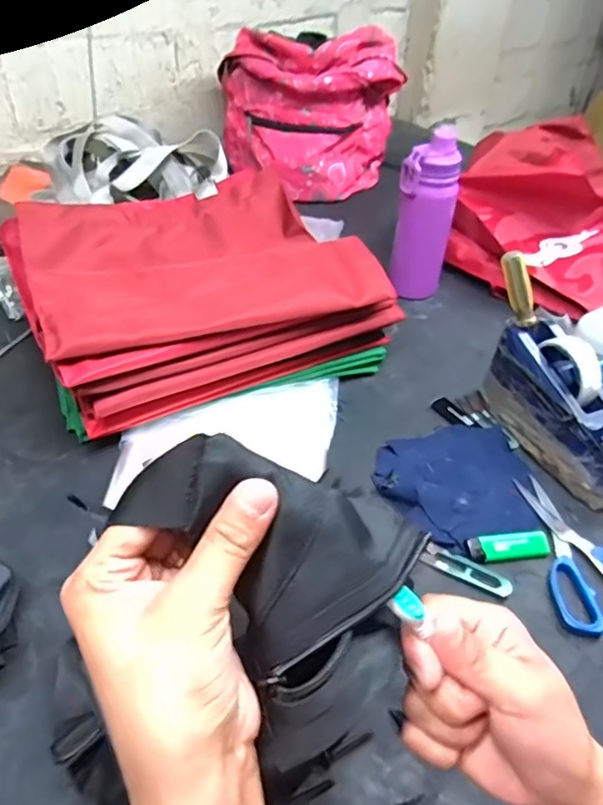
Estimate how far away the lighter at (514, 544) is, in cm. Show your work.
Edge pixels: (467, 550), (550, 542)
Real span: about 8.0 cm
Apparent span = sqrt((550 - 467)^2 + (550 - 542)^2) = 83 px
Focal length: about 580 px
Depth = focal length * real span / apparent span = 580 * 8.0 / 83 = 55.9 cm
